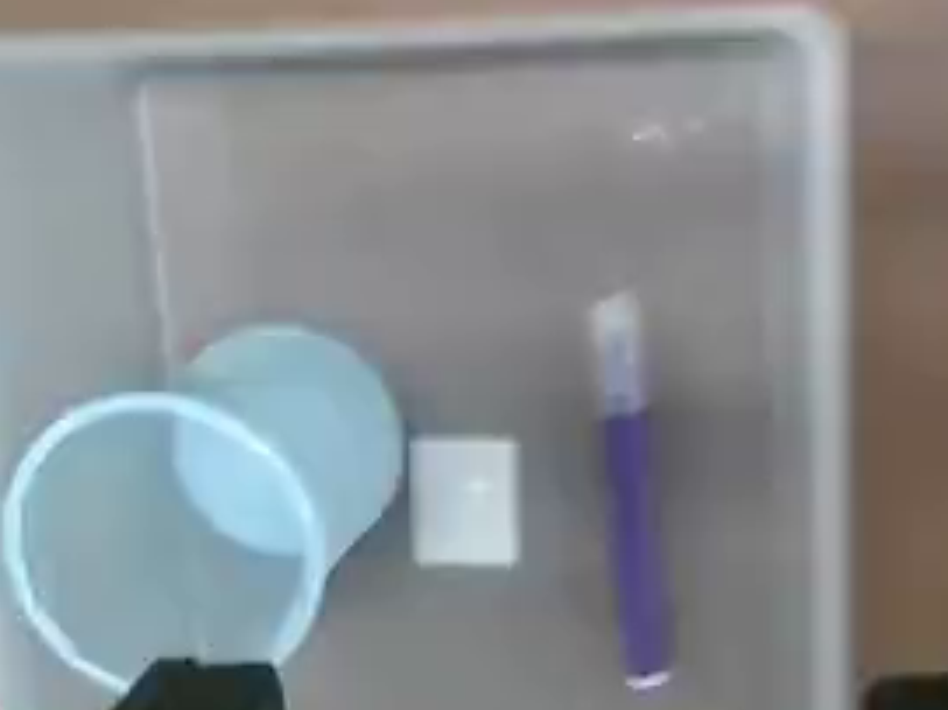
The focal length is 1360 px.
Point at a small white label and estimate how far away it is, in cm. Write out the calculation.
Pixel: (460, 501)
Edges: (465, 438), (465, 568)
Span in the image = 568 - 438 = 130 px
True span ≈ 4.6 cm
Depth = focal length · true span / span in the image = 1360 · 4.6 / 130 = 48.1 cm
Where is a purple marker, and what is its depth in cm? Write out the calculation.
Pixel: (631, 529)
Edges: (611, 295), (651, 688)
Span in the image = √((651 - 611)² + (688 - 295)²) = 395 px
True span ≈ 13.8 cm
Depth = focal length · true span / span in the image = 1360 · 13.8 / 395 = 47.5 cm
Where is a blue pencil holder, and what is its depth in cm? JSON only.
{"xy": [173, 515], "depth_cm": 47.0}
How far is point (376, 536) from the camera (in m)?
0.468
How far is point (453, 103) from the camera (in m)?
0.439
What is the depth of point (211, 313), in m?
0.457
